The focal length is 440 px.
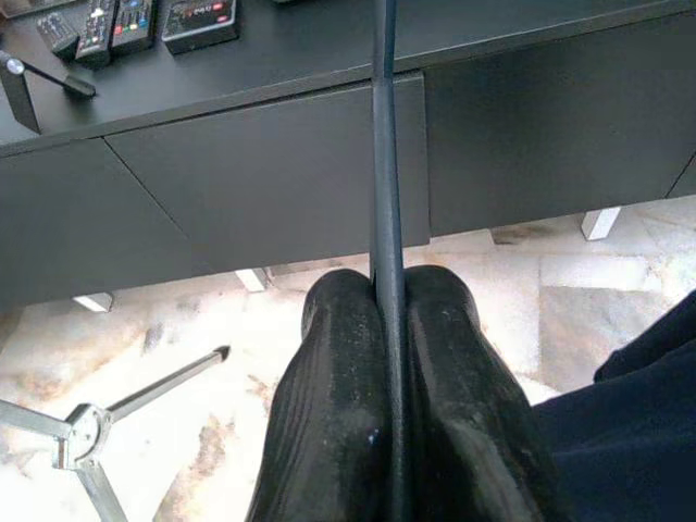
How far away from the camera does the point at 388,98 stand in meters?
0.104

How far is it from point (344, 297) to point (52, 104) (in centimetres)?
59.9

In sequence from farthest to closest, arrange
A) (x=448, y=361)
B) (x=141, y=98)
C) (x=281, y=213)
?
1. (x=281, y=213)
2. (x=141, y=98)
3. (x=448, y=361)

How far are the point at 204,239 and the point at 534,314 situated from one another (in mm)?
624

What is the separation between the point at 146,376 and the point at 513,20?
927 millimetres

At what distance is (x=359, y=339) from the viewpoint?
2.68 inches

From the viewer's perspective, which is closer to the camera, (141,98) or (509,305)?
(141,98)

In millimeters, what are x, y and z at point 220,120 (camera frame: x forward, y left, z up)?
(484, 146, 153)

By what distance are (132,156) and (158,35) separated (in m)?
0.171

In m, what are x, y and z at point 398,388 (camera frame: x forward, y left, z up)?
(0.067, -0.007, -0.019)

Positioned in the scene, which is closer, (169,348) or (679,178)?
(679,178)

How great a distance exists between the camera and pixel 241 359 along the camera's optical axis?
0.924 m

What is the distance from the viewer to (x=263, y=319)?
0.962 m

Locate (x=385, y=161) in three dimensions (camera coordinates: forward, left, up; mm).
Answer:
(95, -7, 21)

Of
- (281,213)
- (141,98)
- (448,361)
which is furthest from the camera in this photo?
(281,213)

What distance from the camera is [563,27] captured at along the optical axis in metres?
0.429

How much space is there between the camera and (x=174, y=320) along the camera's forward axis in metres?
1.000

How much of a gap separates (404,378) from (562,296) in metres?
0.897

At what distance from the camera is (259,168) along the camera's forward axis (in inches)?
21.73

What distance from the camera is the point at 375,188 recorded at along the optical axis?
94mm

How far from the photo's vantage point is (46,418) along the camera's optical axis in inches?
20.84

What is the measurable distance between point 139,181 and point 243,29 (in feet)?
0.747
